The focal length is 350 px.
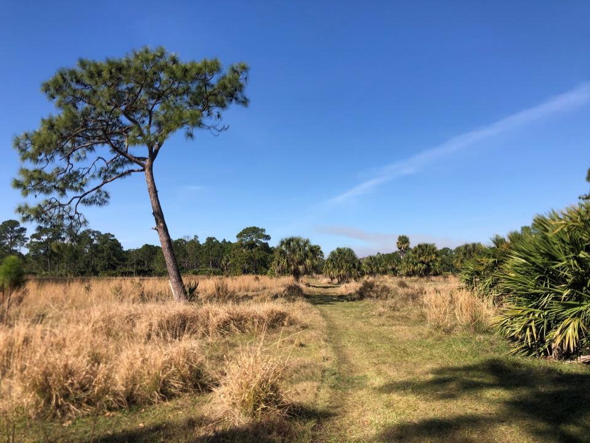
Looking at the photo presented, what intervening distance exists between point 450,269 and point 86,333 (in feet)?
222

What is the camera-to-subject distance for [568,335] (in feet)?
18.0

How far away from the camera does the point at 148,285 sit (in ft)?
53.1

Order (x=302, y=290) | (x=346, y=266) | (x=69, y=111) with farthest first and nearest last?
1. (x=346, y=266)
2. (x=302, y=290)
3. (x=69, y=111)

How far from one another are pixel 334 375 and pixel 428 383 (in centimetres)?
143

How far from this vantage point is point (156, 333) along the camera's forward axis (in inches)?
298

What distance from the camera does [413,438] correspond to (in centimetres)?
358

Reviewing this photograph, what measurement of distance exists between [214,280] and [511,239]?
14293 mm

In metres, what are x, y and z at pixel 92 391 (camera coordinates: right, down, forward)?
(-2.41, 2.02, 4.15)

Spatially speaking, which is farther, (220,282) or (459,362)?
(220,282)

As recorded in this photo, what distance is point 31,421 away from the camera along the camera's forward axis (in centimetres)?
371

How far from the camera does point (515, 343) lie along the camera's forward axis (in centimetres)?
690

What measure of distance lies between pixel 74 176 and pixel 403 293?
49.8 feet

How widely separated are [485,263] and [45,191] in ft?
50.3

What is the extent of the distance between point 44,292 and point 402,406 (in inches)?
498

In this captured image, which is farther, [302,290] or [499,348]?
[302,290]

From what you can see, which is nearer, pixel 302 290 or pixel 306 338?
pixel 306 338

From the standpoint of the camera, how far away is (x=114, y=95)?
11555mm

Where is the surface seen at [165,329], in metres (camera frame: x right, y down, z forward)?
(-2.80, 2.34, 7.55)

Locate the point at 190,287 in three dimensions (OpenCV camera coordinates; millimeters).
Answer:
(-4096, 2598, 13719)

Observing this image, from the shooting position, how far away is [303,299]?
55.0 ft

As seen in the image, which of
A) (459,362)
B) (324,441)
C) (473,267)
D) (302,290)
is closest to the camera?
(324,441)

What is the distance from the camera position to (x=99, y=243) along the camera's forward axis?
6425 centimetres
